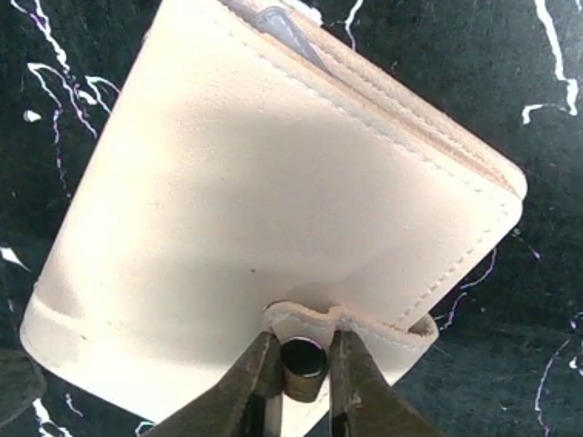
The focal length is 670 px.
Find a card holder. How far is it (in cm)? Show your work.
Pixel: (291, 203)
Endpoints: (95, 152), (428, 311)
Size in the image = √((428 − 95)² + (311 − 152)²) = 369 px
True size ≈ 7.7 cm
Depth = focal length × true size / size in the image = 670 × 7.7 / 369 = 14.0 cm
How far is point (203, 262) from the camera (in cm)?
14.8
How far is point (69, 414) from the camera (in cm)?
20.5
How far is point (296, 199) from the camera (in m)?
0.14
